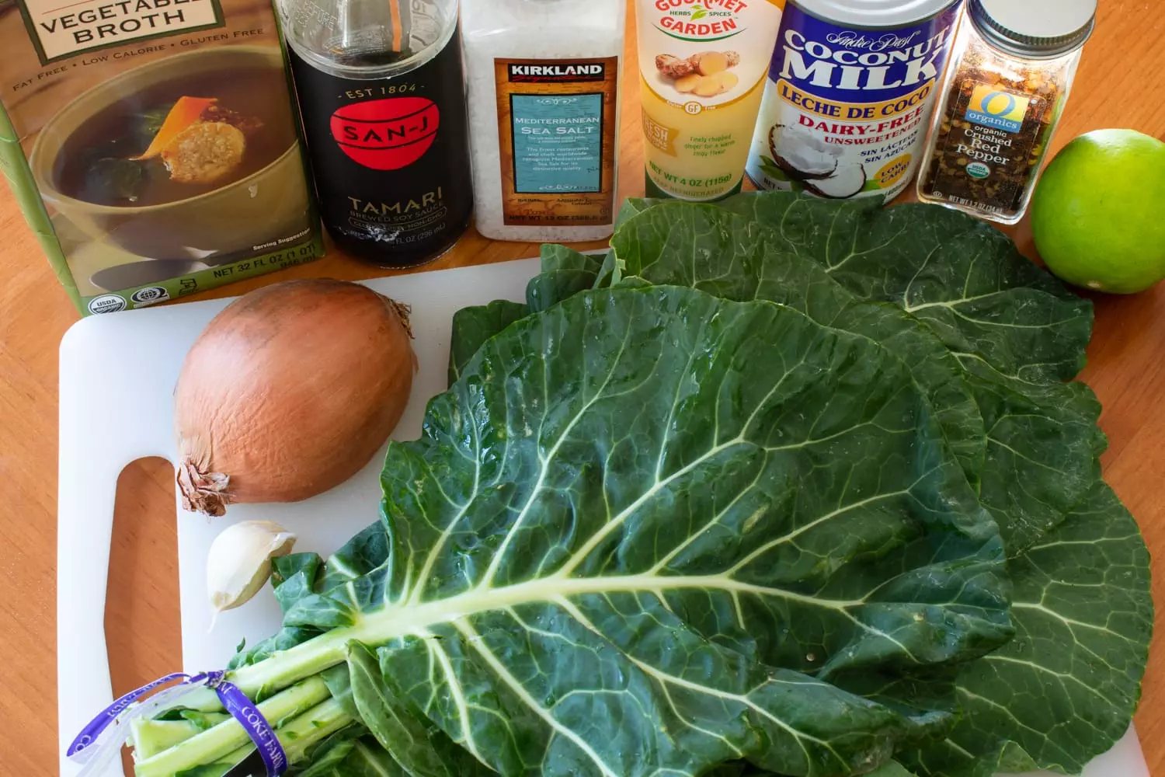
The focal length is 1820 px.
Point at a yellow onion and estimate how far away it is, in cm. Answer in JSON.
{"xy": [289, 392], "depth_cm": 59.5}
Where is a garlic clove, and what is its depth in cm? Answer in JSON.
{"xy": [244, 562], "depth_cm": 59.3}
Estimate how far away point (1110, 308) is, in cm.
67.3
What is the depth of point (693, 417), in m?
0.552
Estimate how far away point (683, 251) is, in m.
0.604
